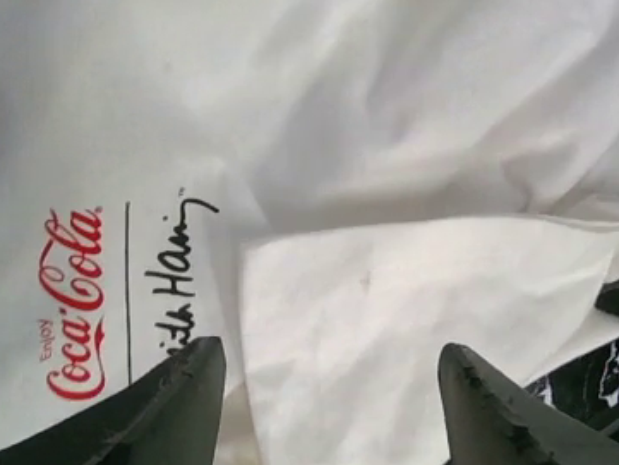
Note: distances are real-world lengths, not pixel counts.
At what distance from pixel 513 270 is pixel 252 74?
11.8 centimetres

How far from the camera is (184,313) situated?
7.82 inches

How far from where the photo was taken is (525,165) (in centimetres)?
23.3

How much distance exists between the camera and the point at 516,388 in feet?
0.352

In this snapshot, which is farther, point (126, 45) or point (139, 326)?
point (139, 326)

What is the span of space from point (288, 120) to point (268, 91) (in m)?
0.010

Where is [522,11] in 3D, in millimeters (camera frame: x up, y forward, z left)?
(73, 221, -70)

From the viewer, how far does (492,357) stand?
0.822 ft

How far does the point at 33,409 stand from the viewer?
19.0 centimetres

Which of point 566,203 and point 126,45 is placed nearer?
point 126,45

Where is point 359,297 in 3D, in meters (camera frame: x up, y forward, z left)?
(-0.022, 0.218, -0.016)

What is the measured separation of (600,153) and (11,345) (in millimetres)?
205

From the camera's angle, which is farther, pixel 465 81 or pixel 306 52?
pixel 465 81

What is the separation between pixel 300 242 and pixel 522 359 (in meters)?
0.112

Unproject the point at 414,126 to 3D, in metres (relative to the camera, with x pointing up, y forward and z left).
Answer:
(0.033, 0.209, -0.033)

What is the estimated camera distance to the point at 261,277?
0.203 metres

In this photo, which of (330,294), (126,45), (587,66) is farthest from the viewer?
(587,66)

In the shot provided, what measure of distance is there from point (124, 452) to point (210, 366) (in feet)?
0.166

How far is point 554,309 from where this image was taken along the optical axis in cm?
25.8

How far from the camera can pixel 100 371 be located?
19.5 cm

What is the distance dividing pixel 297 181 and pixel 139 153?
1.78 inches

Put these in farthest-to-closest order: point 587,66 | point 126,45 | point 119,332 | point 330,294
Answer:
1. point 587,66
2. point 330,294
3. point 119,332
4. point 126,45

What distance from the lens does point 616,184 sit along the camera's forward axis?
25.4 centimetres
